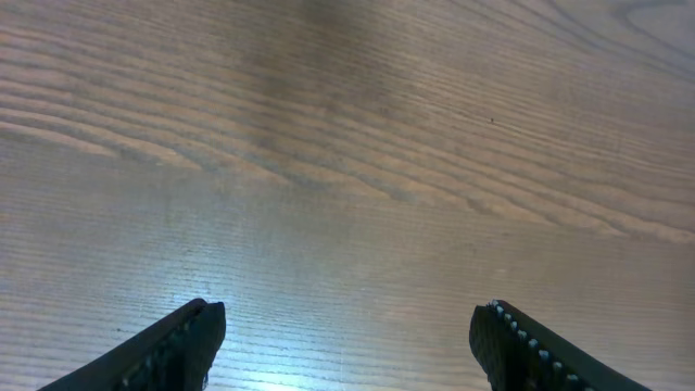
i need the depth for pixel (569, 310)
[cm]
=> 37.0cm
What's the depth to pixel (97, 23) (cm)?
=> 26.2cm
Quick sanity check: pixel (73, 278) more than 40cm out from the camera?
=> no
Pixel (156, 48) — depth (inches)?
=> 10.7in
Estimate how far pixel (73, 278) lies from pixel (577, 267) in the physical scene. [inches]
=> 18.2in
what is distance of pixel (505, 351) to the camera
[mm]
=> 83mm
